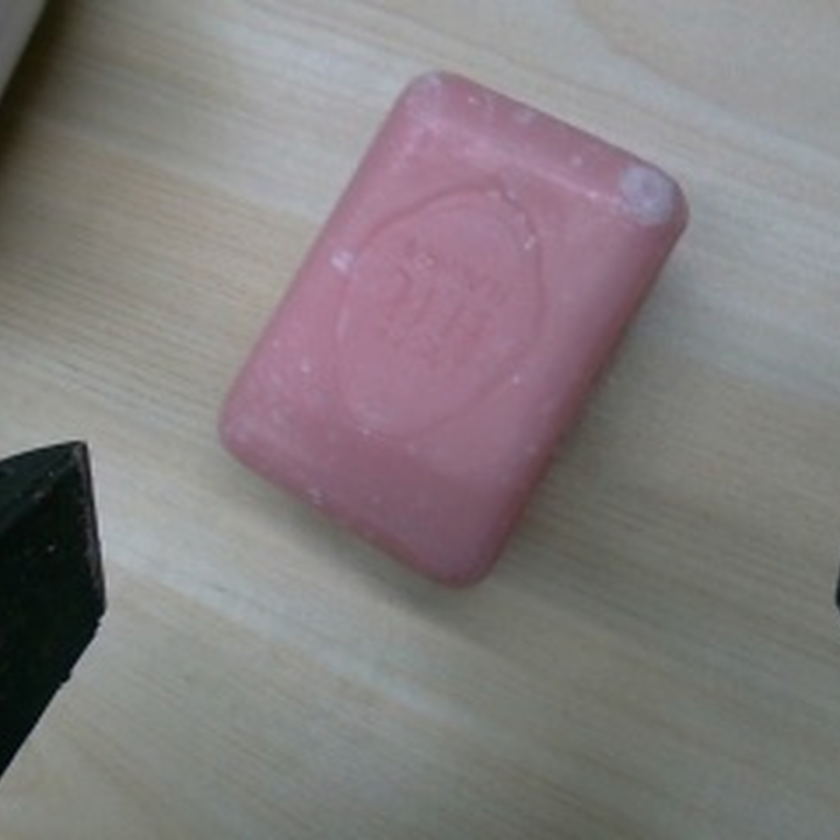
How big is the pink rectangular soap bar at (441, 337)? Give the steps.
Physical size ≈ 7.3 cm
Endpoints: (338, 521), (561, 124)
Size in pixels = √((561 − 338)² + (521 − 124)²) = 455 px
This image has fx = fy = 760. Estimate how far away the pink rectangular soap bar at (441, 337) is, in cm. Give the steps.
Distance from the camera = focal length × physical size ÷ size in pixels = 760 × 7.3 ÷ 455 = 12.2 cm
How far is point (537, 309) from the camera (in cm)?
11.9
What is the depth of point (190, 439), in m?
0.159
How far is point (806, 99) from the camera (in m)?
0.142
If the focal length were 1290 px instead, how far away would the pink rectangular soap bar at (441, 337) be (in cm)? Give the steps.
Distance from the camera = focal length × physical size ÷ size in pixels = 1290 × 7.3 ÷ 455 = 20.7 cm
